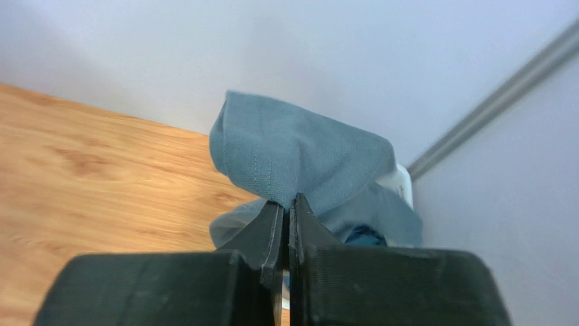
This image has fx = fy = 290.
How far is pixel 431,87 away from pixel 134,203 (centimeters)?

62.4

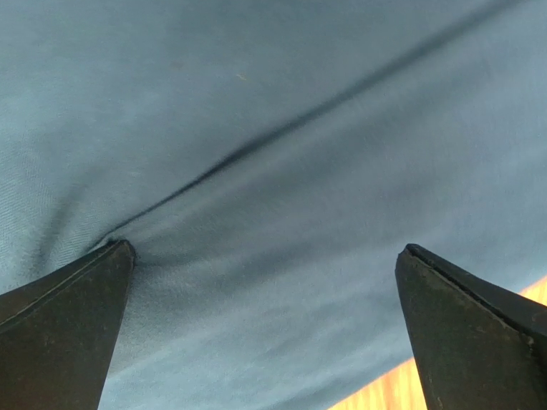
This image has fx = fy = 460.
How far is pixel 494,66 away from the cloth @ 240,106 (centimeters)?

8.4

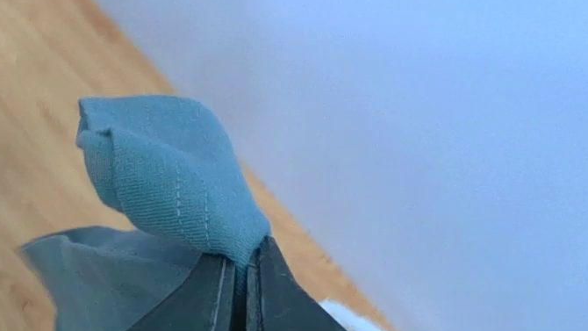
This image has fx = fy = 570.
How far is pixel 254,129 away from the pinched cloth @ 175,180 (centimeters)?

59.1

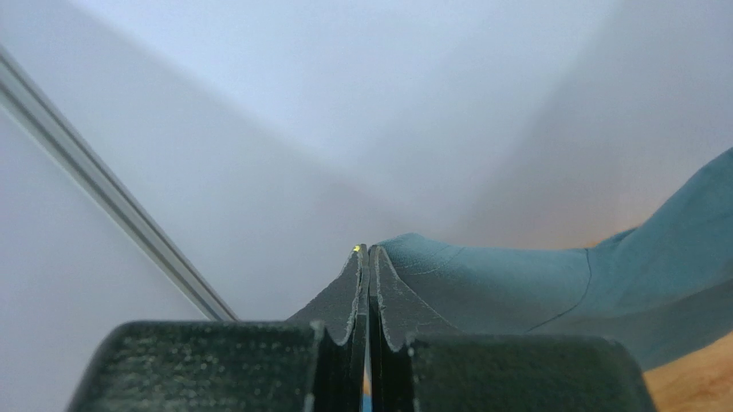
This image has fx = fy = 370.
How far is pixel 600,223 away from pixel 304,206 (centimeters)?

65.0

